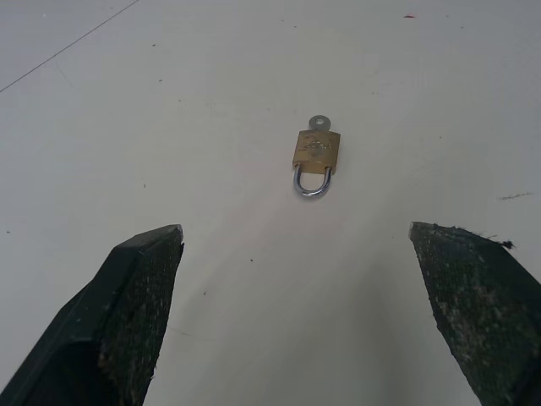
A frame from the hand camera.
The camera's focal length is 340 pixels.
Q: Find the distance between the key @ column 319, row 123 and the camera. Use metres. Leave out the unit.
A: 0.190
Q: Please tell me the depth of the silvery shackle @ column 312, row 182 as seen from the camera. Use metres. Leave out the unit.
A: 0.177
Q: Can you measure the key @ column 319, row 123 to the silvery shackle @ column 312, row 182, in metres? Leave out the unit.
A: 0.037
